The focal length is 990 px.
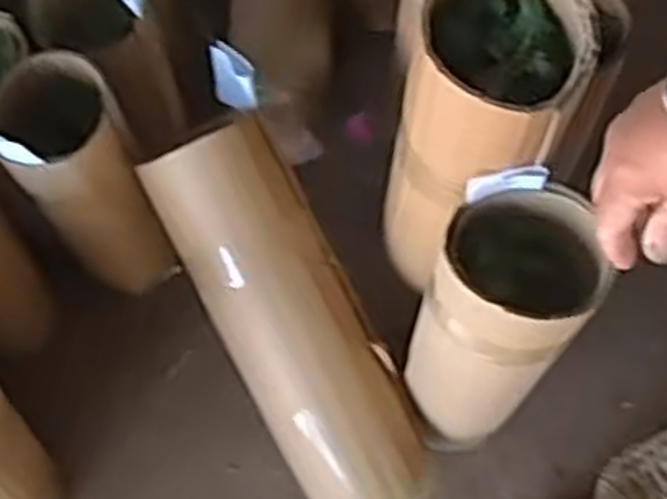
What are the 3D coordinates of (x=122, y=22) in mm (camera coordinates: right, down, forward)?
(-221, -238, 1021)

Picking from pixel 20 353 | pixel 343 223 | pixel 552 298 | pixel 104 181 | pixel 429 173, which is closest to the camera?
pixel 552 298

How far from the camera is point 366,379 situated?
100.0cm

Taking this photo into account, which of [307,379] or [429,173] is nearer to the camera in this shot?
[429,173]

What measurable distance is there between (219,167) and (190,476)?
0.37 m

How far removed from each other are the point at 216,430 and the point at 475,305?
0.48 meters

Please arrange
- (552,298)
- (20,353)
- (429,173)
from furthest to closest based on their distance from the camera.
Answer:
1. (20,353)
2. (429,173)
3. (552,298)

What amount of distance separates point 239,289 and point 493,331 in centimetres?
29.2

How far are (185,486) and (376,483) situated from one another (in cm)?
23.5

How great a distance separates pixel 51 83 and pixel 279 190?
0.25 m

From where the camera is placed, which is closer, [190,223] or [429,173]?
[429,173]

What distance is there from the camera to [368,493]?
39.04 inches

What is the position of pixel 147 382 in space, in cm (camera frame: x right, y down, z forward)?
(-21.4, 15.3, 114.1)

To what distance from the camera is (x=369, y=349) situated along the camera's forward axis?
995mm

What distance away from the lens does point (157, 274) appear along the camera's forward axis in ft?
3.81

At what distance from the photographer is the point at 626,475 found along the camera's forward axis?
1089mm

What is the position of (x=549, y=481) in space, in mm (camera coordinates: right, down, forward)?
(238, 256, 1105)

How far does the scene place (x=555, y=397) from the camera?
3.660ft

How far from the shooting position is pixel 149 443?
111.4 cm

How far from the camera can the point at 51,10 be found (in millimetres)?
1007

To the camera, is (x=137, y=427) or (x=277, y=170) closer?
(x=277, y=170)

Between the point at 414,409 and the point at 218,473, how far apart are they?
24.8 centimetres

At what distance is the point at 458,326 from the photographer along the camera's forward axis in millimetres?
804
